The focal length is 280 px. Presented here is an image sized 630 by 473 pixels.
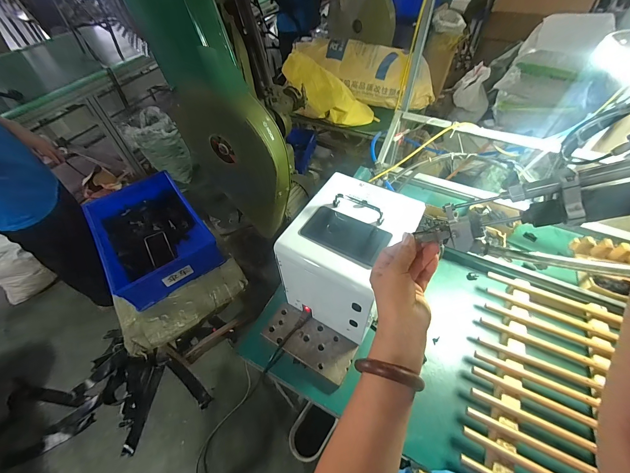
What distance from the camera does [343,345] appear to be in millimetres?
663

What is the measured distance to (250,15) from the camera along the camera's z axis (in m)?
0.83

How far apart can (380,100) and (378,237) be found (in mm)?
1161

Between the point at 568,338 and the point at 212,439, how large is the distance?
1.42 metres

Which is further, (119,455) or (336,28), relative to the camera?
(336,28)

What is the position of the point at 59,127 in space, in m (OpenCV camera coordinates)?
(-1.712, -0.727, 1.848)

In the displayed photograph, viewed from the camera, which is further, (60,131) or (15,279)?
(60,131)

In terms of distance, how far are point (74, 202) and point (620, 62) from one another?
1.85 meters

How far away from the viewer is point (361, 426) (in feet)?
0.96

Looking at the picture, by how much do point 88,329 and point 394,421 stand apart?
1892 millimetres

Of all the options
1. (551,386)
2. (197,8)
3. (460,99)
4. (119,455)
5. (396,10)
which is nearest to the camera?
(551,386)

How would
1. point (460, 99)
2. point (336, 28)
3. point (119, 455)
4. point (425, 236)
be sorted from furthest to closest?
point (460, 99), point (336, 28), point (119, 455), point (425, 236)

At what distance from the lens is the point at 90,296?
4.864 ft

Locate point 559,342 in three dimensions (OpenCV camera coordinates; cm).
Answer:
(53.3, 23.1, 60.1)

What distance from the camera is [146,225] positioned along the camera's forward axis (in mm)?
1217

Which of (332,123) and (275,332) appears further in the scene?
(332,123)

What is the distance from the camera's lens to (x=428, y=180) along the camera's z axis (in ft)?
2.81

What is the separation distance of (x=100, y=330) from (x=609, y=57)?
223.2 cm

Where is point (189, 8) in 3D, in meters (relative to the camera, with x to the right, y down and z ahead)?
(-0.278, -0.506, 0.613)

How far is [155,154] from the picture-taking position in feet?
7.42

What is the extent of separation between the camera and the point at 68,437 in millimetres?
1334

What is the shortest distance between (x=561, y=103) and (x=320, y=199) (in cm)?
245.6

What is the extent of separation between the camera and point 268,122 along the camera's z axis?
796 millimetres
